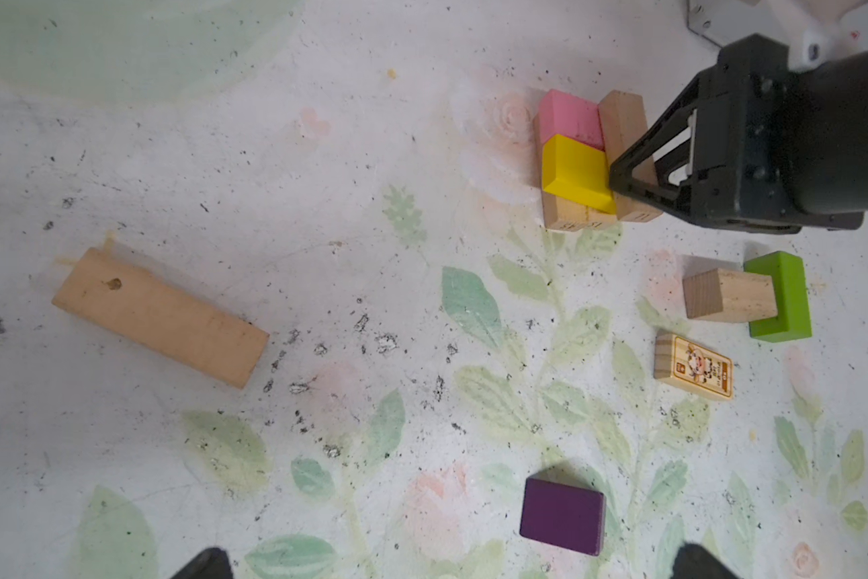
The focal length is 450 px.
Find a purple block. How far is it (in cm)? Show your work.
Position in the image: (562, 515)
Edges: (523, 508), (602, 525)
Span in pixels = sqrt((602 - 523)^2 + (525 - 508)^2) = 81 px
True span ≈ 4.2 cm
Distance = focal length * true span / span in pixels = 450 * 4.2 / 81 = 23.3 cm
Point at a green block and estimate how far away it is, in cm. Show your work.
Position in the image: (782, 266)
Edges: (771, 253), (782, 341)
Span in pixels = sqrt((782 - 771)^2 + (341 - 253)^2) = 89 px
True span ≈ 6.4 cm
Distance = focal length * true span / span in pixels = 450 * 6.4 / 89 = 32.4 cm
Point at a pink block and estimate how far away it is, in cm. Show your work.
Position in the image: (567, 115)
Edges: (538, 118), (599, 120)
Span in pixels = sqrt((599 - 538)^2 + (120 - 118)^2) = 61 px
True span ≈ 4.1 cm
Distance = focal length * true span / span in pixels = 450 * 4.1 / 61 = 30.2 cm
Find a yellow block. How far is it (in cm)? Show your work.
Position in the image: (576, 173)
Edges: (571, 200), (591, 147)
Span in pixels = sqrt((591 - 571)^2 + (200 - 147)^2) = 57 px
True span ≈ 3.5 cm
Distance = focal length * true span / span in pixels = 450 * 3.5 / 57 = 27.6 cm
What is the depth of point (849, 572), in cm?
35.8
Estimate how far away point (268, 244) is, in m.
0.223
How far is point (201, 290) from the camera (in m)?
0.207
